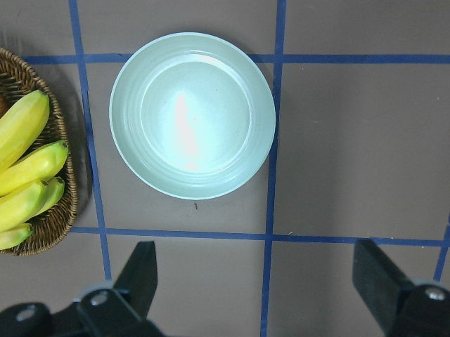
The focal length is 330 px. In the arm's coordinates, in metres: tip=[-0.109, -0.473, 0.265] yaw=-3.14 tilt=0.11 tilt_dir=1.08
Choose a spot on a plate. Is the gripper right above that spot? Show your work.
Plate: pixel (193, 109)
Spot straight below the gripper: (255, 137)
Error right in the picture ≈ -0.076 m
Error up in the picture ≈ 0.034 m
Picture right, in the arm's axes = (cos(yaw), sin(yaw)) = (cos(-3.14), sin(-3.14)) = (-1.000, -0.002)
Picture up, in the arm's axes = (-sin(yaw), cos(yaw)) = (0.002, -1.000)
Move = error right × picture right + error up × picture up = -0.076 × (-1.000, -0.002) + 0.034 × (0.002, -1.000) = (0.076, -0.034) m
Target = tip + move = (-0.109, -0.473) + (0.076, -0.034) = (-0.033, -0.507) m
Distance to move = √(0.076² + (-0.034)²) = 0.083 m
Lined up (within 0.02 m)? 0.083 ≥ 0.02, so no
